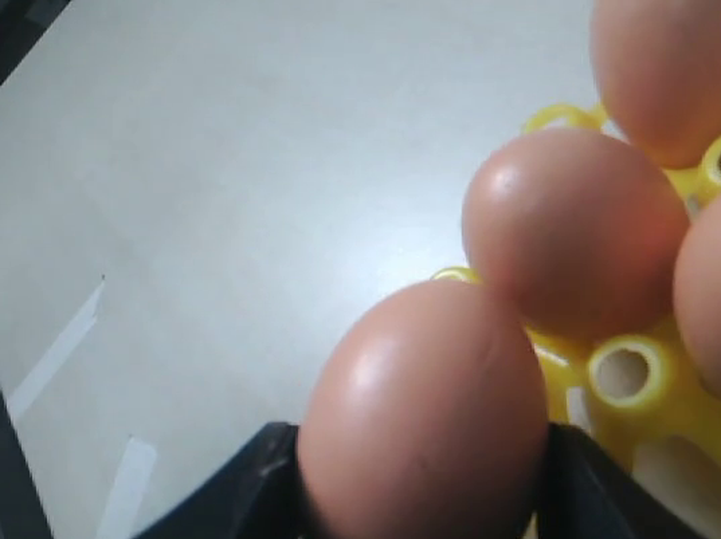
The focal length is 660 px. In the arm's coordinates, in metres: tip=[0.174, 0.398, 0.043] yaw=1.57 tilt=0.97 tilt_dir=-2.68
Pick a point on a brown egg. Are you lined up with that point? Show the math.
Brown egg: pixel (422, 436)
Where the gripper would land if lowered vertically: (424, 470)
Offset right in the image ≈ 0.015 m
Offset up in the image ≈ -0.002 m
Image right, in the arm's axes = (cos(yaw), sin(yaw)) = (cos(1.57), sin(1.57)) = (0.001, 1.000)
Image up, in the arm's axes = (-sin(yaw), cos(yaw)) = (-1.000, 0.001)
Move = offset right * image right + offset up * image up = 0.015 * (0.001, 1.000) + (-0.002) * (-1.000, 0.001) = (0.002, 0.015) m
New position = tip + move = (0.174, 0.398) + (0.002, 0.015) = (0.176, 0.413) m
Distance to move = sqrt(0.002^2 + 0.015^2) = 0.015 m
Lined up (within 0.02 m)? 0.015 < 0.02, so yes
